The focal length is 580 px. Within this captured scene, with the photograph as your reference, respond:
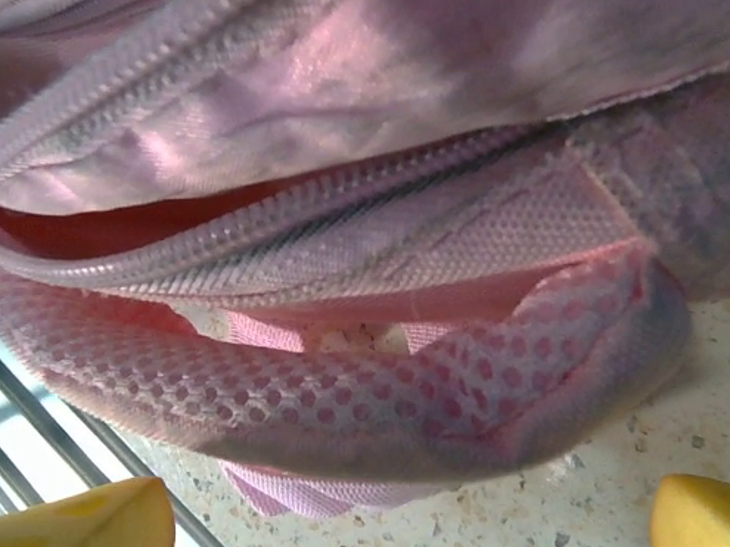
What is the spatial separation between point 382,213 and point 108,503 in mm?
58

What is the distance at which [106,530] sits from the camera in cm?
7.7

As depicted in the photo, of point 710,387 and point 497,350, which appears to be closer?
point 497,350

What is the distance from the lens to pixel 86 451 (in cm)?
19.4

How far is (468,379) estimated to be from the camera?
6.2 centimetres

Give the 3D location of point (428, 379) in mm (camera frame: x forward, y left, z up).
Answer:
(64, -7, -12)

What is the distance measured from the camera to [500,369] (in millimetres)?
60

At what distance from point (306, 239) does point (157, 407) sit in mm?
29

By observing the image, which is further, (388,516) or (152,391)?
(388,516)

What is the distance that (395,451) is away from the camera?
64 millimetres

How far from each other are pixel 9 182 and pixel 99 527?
0.149 ft

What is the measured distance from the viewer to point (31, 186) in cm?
7.3

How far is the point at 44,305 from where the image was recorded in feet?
0.273

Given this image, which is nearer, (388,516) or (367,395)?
(367,395)

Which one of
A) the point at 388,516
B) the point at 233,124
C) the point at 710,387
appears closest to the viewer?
the point at 233,124

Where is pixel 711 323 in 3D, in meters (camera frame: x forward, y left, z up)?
(0.101, -0.063, -0.009)

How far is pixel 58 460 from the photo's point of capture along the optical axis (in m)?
0.201

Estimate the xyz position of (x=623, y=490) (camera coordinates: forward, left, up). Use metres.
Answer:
(0.109, -0.051, -0.043)

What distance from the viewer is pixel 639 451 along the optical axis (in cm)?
10.8

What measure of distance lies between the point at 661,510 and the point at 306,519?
9.1 cm

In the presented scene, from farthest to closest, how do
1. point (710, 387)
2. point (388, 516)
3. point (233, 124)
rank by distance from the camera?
point (388, 516)
point (710, 387)
point (233, 124)

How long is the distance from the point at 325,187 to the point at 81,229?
4.0cm

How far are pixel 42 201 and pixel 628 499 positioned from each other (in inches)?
4.41
